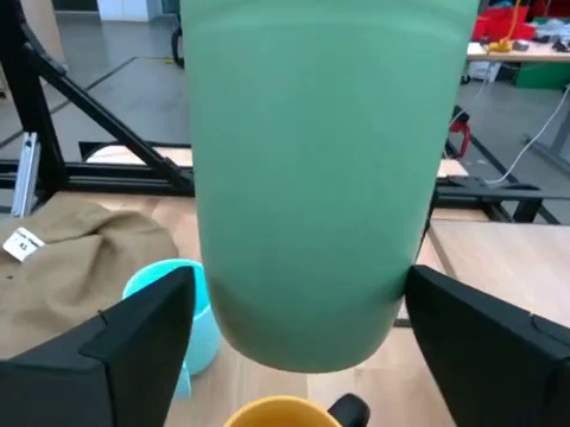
does the green cup fall within 30 mm of gripper tips
nope
